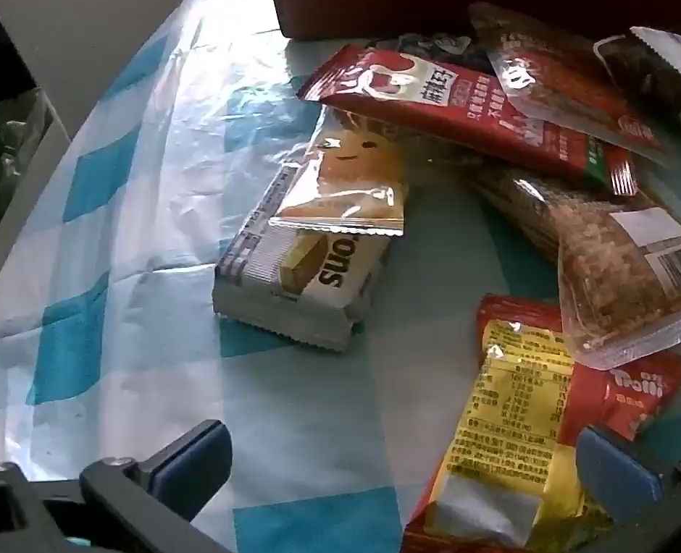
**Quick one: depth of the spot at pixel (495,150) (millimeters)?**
192 mm.

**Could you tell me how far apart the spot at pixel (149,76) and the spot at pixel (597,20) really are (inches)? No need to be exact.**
11 in.

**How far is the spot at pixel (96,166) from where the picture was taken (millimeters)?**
294 mm.

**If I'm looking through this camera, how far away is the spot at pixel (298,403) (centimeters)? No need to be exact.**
18 cm.

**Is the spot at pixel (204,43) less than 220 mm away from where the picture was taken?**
No.

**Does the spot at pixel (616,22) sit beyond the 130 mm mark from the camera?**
Yes.

